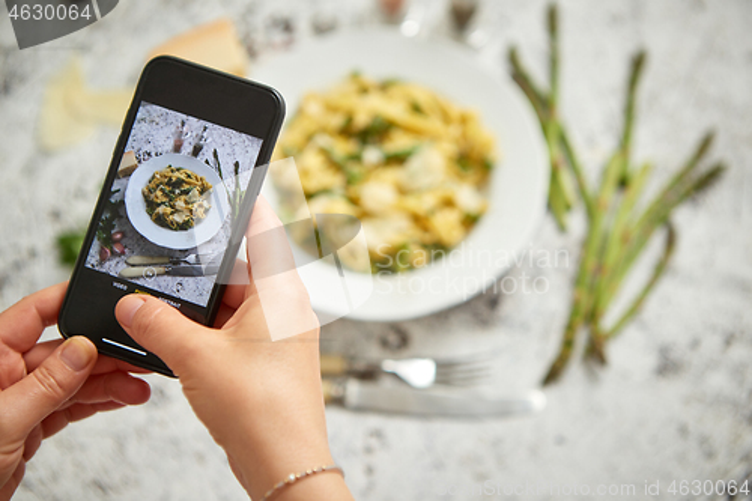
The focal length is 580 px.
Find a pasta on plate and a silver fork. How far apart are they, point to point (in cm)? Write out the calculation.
Pasta on plate: at (388, 169), depth ≈ 51.8 cm
Silver fork: at (414, 370), depth ≈ 47.8 cm
Difference across the image ≈ 17.3 cm
Depth difference = 51.8 - 47.8 = 4.0 cm
Total distance = √(difference across the image² + depth difference²) = √(17.3² + 4.0²) = 17.8 cm
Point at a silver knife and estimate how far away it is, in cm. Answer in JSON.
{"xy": [426, 400], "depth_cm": 47.1}
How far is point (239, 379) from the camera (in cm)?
30.1
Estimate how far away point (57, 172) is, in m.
0.515
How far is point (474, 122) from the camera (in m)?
0.508
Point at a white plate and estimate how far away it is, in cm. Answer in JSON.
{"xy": [503, 188], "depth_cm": 49.7}
